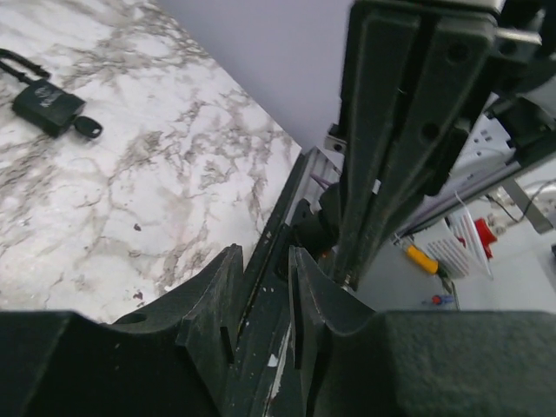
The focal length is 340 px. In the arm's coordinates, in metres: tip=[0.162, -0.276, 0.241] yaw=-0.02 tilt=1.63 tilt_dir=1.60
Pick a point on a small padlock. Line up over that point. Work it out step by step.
Small padlock: pixel (53, 109)
Where the gripper would land: (92, 387)
Error right in the picture ~ -0.142 m
Error up in the picture ~ 0.234 m
Picture right, in the arm's axes = (cos(yaw), sin(yaw)) = (cos(-0.02), sin(-0.02)) = (1.000, -0.020)
Picture up, in the arm's axes = (-sin(yaw), cos(yaw)) = (0.020, 1.000)
Move = error right * picture right + error up * picture up = -0.142 * (1.000, -0.020) + 0.234 * (0.020, 1.000) = (-0.137, 0.237) m
New position = tip + move = (0.162, -0.276) + (-0.137, 0.237) = (0.025, -0.039) m
Length of the move = sqrt((-0.137)**2 + 0.237**2) = 0.274 m
Already lined up (within 0.02 m)? 0.274 >= 0.02, so no
